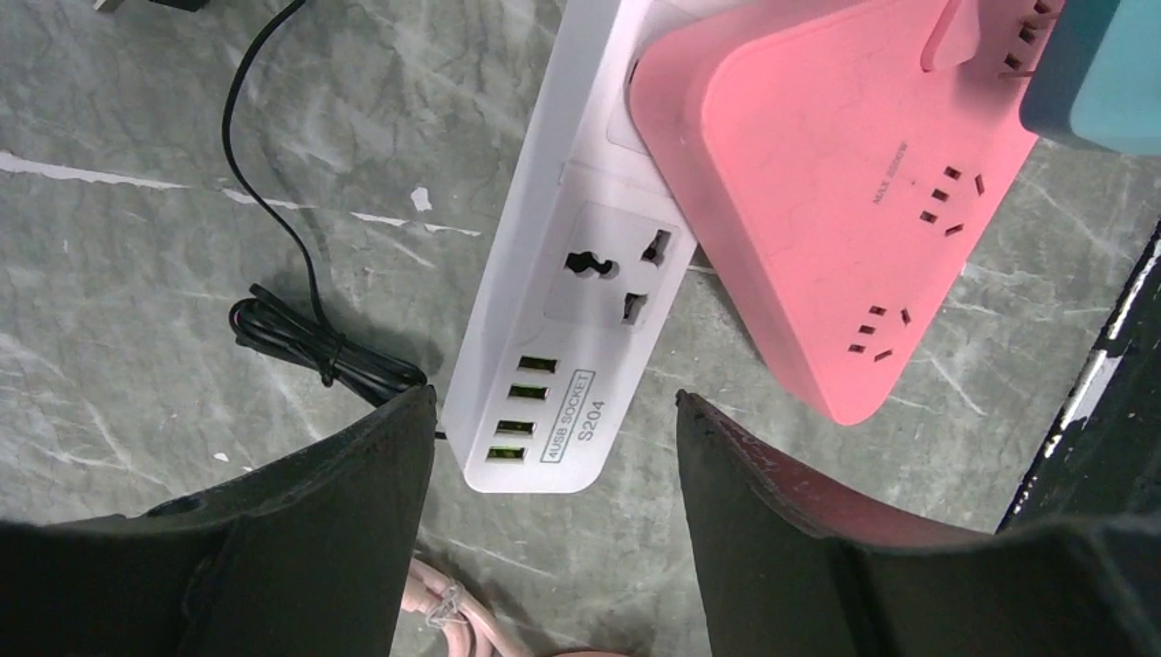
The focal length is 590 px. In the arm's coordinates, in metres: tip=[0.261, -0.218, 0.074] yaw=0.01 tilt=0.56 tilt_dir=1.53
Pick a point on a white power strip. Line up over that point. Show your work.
White power strip: at (570, 315)
Where the gripper would land: (555, 365)
Offset right in the picture ~ 0.004 m
Offset up in the picture ~ 0.016 m
Picture right, in the arm's axes = (cos(yaw), sin(yaw)) = (cos(0.01), sin(0.01)) = (1.000, 0.010)
Picture up, in the arm's axes = (-sin(yaw), cos(yaw)) = (-0.010, 1.000)
Move = offset right * picture right + offset up * picture up = 0.004 * (1.000, 0.010) + 0.016 * (-0.010, 1.000) = (0.004, 0.016) m
Goal = tip + move = (0.261, -0.218) + (0.004, 0.016) = (0.265, -0.202) m
Length of the move = sqrt(0.004**2 + 0.016**2) = 0.016 m
Lined up before moving (within 0.02 m)? 0.016 < 0.02, so yes
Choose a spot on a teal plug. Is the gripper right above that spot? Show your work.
Teal plug: at (1097, 69)
Where the gripper would land: (555, 365)
Offset right in the picture ~ 0.109 m
Offset up in the picture ~ 0.078 m
Picture right, in the arm's axes = (cos(yaw), sin(yaw)) = (cos(0.01), sin(0.01)) = (1.000, 0.010)
Picture up, in the arm's axes = (-sin(yaw), cos(yaw)) = (-0.010, 1.000)
Move = offset right * picture right + offset up * picture up = 0.109 * (1.000, 0.010) + 0.078 * (-0.010, 1.000) = (0.108, 0.079) m
Goal = tip + move = (0.261, -0.218) + (0.108, 0.079) = (0.369, -0.139) m
Length of the move = sqrt(0.108**2 + 0.079**2) = 0.134 m
Lined up (within 0.02 m)? 0.134 >= 0.02, so no
